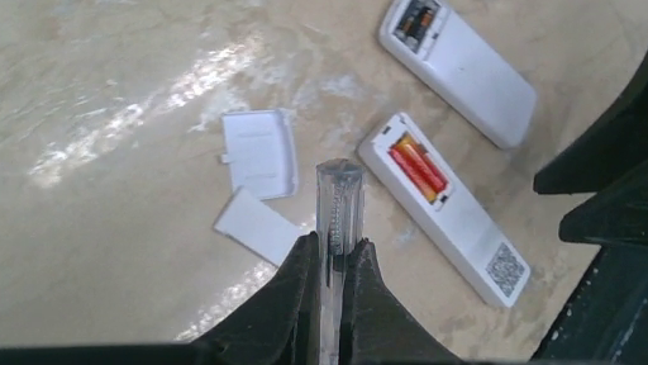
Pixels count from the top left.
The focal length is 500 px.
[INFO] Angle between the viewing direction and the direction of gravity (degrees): 27
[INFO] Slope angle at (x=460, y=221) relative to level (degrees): 2
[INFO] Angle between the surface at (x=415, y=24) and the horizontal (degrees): 0
